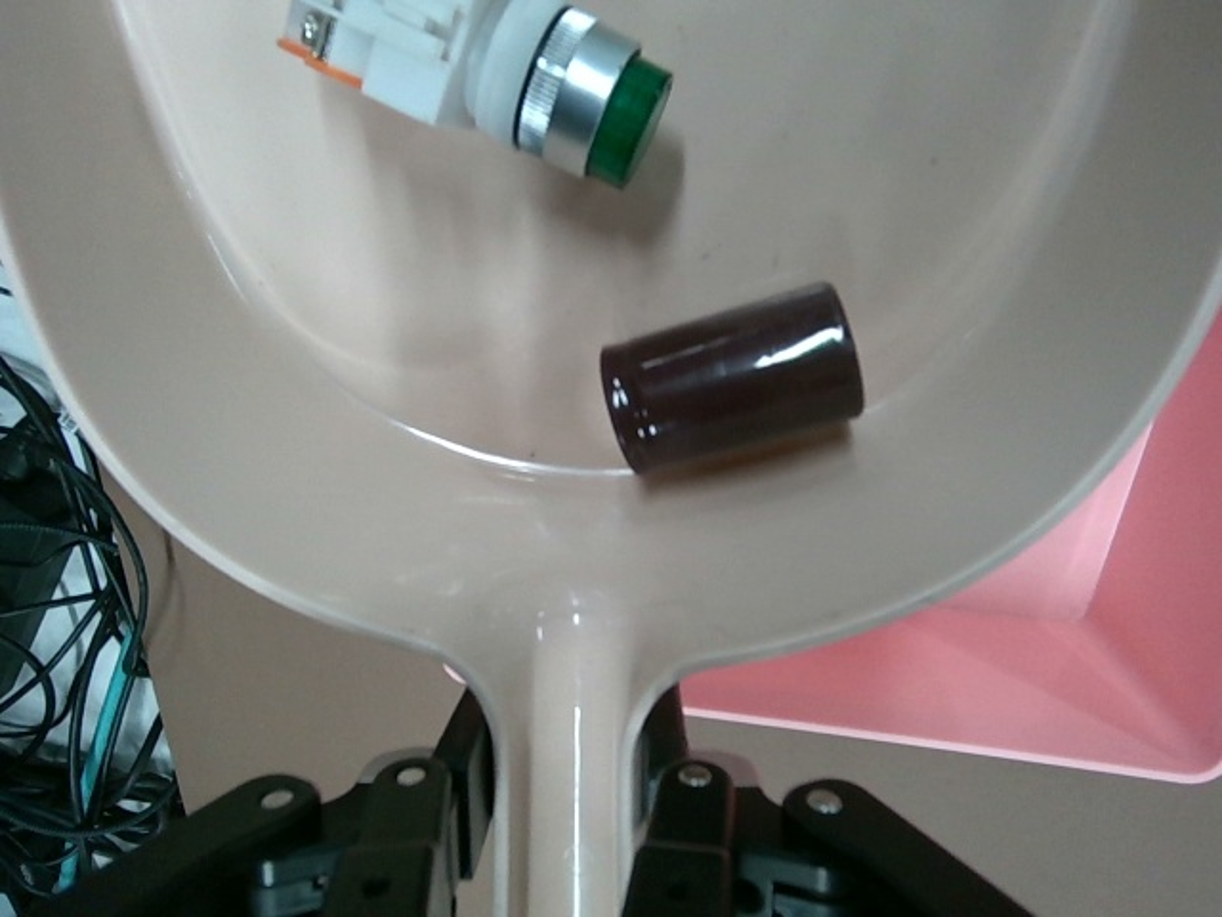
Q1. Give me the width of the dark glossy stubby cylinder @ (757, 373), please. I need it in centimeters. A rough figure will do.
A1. 3 centimeters.

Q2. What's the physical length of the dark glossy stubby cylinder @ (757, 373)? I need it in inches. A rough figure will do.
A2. 2 inches.

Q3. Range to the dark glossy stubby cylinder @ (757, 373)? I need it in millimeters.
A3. 171 millimeters.

